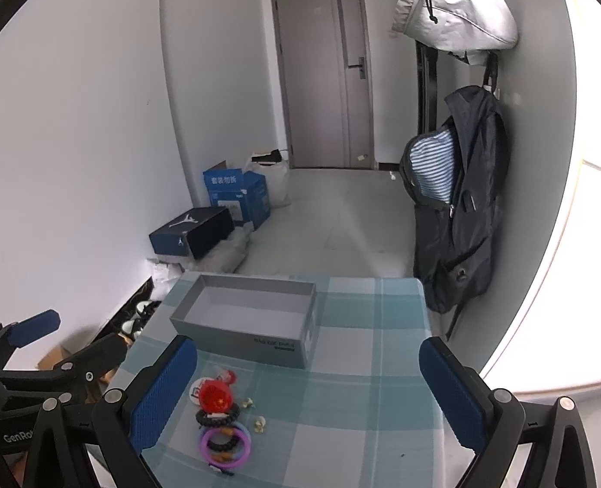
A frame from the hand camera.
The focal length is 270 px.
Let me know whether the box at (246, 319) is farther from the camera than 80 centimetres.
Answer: no
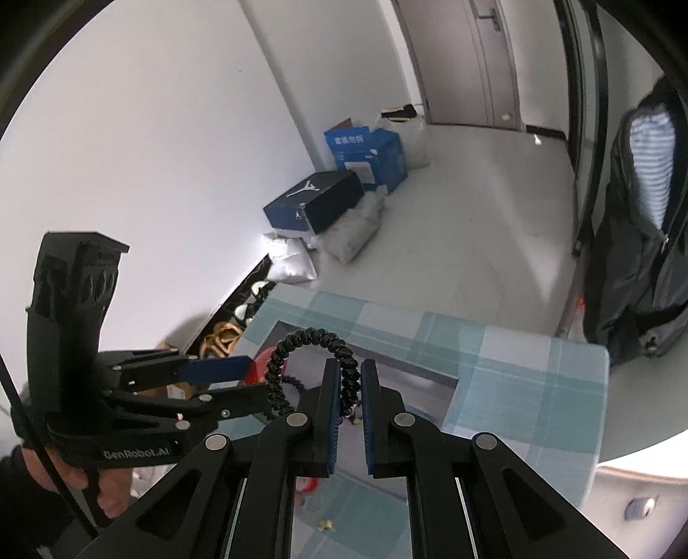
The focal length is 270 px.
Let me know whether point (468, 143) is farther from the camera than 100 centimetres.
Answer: yes
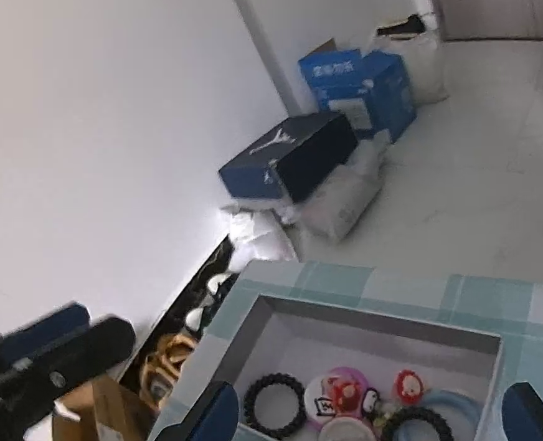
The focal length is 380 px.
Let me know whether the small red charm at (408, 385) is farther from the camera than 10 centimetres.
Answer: yes
